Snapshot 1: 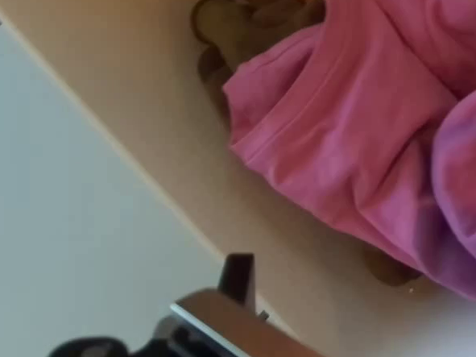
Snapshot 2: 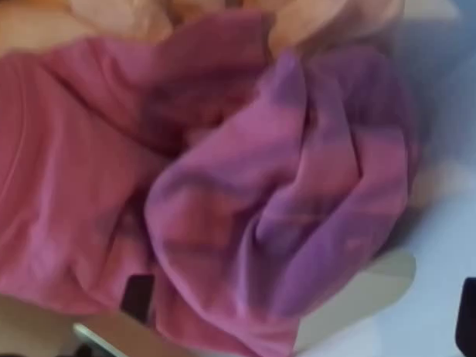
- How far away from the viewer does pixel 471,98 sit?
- about 305 mm
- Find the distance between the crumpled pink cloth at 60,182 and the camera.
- about 238 mm
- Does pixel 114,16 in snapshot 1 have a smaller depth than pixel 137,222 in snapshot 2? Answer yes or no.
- no
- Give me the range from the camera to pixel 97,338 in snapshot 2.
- about 107 mm
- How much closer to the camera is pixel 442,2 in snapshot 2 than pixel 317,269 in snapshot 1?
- 64 mm
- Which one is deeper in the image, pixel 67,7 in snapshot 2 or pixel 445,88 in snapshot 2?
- pixel 445,88 in snapshot 2
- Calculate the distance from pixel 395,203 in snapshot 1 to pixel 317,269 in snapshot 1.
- about 92 mm
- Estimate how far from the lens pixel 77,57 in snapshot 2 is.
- about 247 mm
